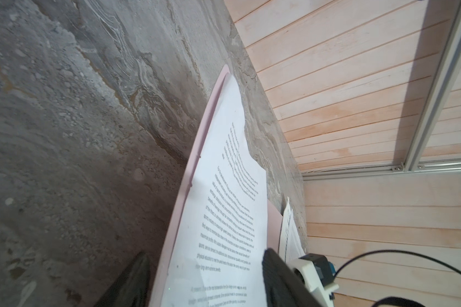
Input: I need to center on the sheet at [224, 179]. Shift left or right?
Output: right
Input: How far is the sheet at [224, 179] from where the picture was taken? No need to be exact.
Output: about 18 cm
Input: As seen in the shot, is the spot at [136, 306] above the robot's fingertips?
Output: no
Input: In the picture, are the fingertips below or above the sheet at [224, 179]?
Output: below
